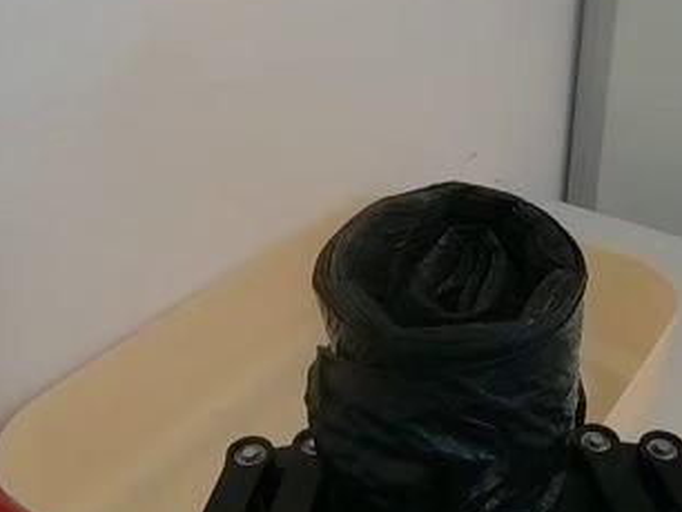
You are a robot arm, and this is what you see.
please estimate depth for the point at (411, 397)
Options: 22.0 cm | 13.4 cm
13.4 cm
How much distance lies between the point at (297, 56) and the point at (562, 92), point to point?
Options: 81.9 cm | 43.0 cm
43.0 cm
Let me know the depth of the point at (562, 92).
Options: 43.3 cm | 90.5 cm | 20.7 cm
90.5 cm
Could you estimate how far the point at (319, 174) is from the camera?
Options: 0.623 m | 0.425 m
0.623 m
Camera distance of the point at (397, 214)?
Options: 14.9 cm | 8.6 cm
14.9 cm
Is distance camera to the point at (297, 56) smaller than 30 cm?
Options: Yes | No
No
